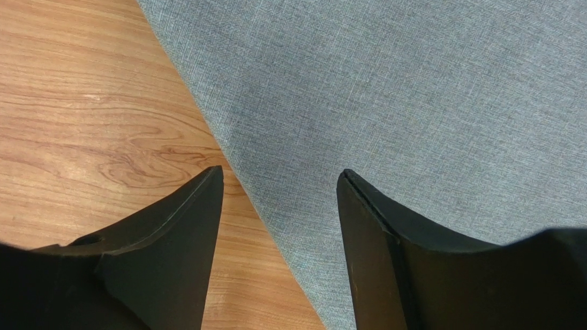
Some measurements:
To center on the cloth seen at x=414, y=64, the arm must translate right.
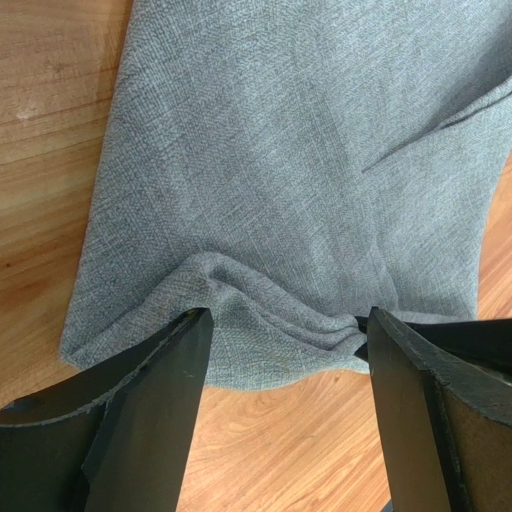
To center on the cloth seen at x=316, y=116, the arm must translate right.
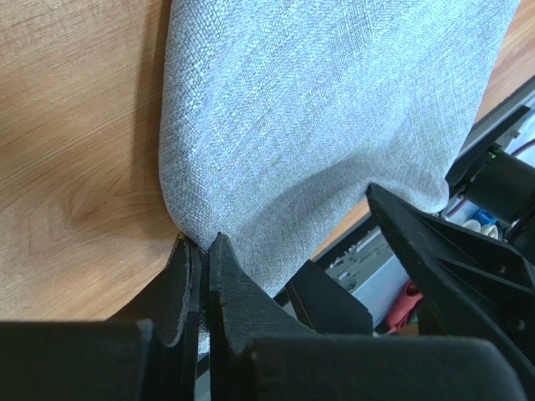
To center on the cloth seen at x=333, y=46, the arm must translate right.
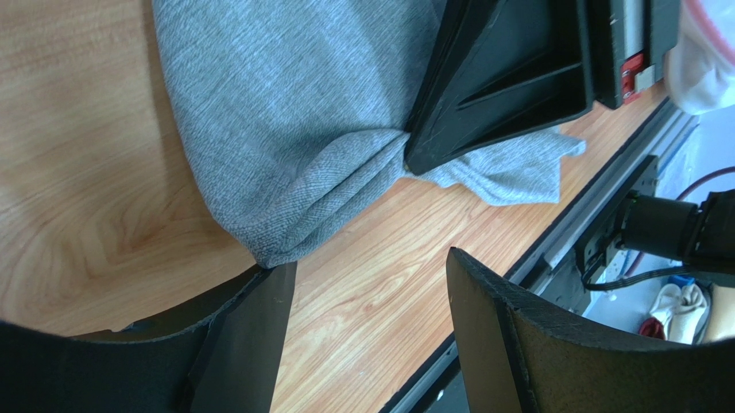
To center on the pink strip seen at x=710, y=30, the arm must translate right.
